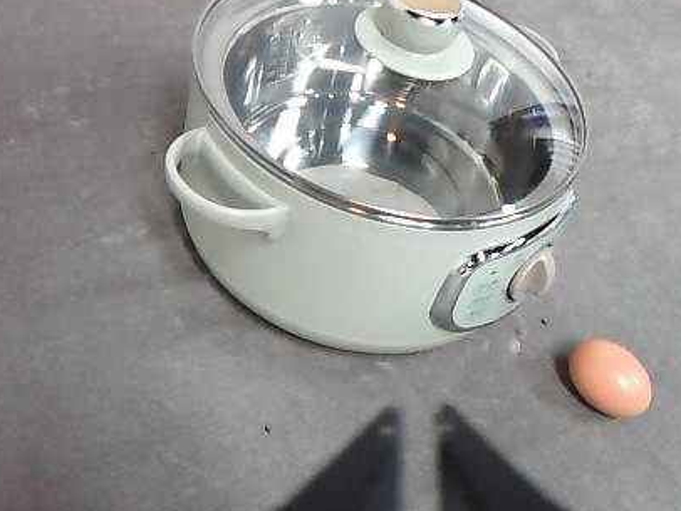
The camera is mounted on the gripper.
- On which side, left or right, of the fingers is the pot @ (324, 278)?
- Left.
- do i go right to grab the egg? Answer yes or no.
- Yes.
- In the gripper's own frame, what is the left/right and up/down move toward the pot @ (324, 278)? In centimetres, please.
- Left 5.0 cm / down 7.2 cm.
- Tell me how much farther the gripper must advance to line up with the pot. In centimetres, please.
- 26.7 cm.
